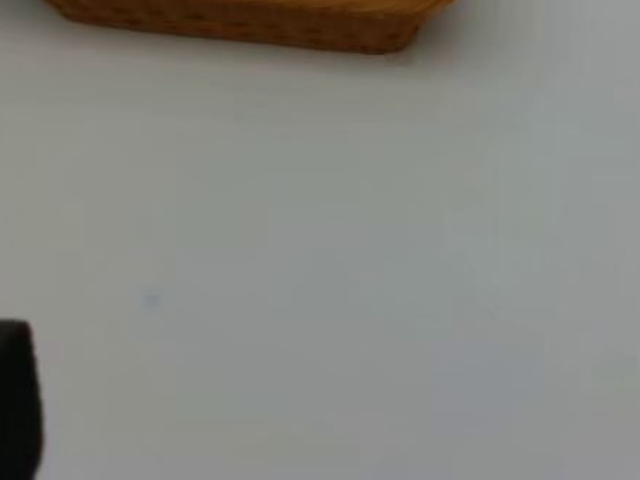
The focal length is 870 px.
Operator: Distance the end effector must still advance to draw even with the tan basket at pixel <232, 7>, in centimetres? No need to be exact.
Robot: Approximately 39 centimetres
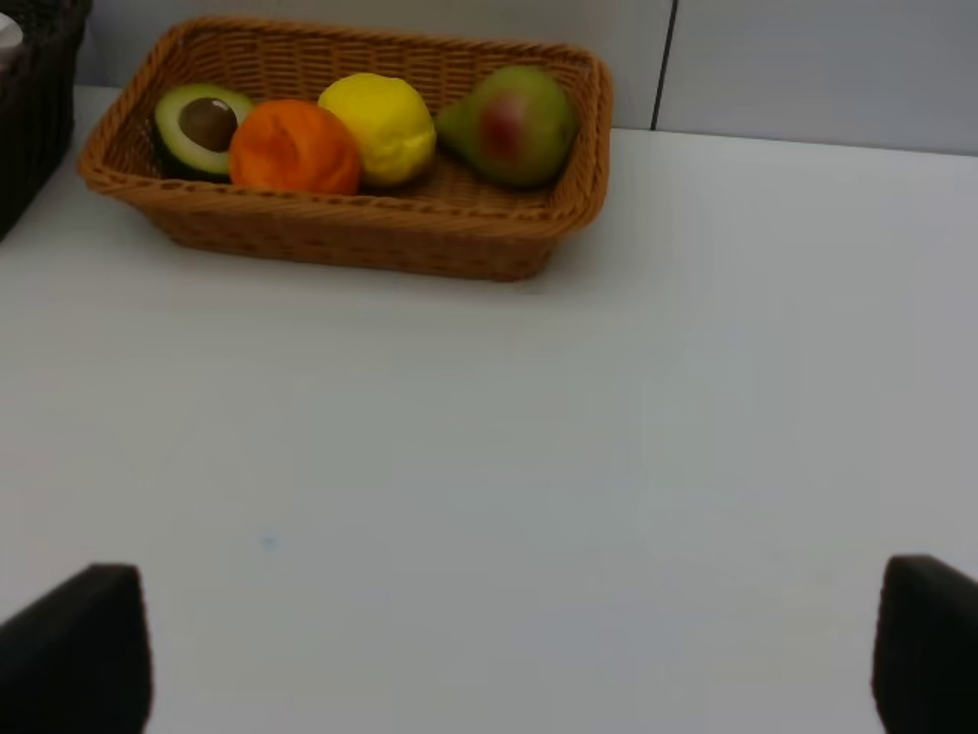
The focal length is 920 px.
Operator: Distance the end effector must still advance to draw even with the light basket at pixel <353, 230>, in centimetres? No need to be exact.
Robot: Approximately 39 centimetres
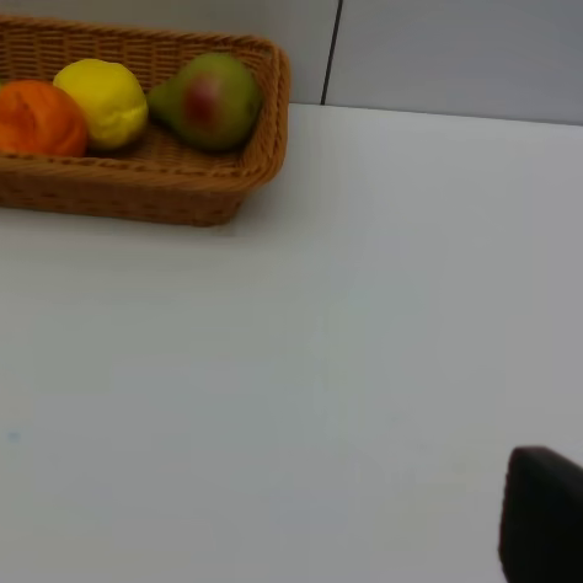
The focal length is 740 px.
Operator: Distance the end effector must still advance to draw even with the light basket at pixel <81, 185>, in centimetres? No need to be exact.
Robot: Approximately 39 centimetres
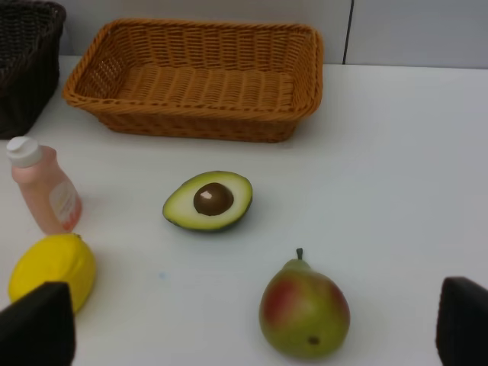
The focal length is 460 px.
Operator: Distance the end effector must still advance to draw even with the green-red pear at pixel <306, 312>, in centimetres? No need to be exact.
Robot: Approximately 19 centimetres
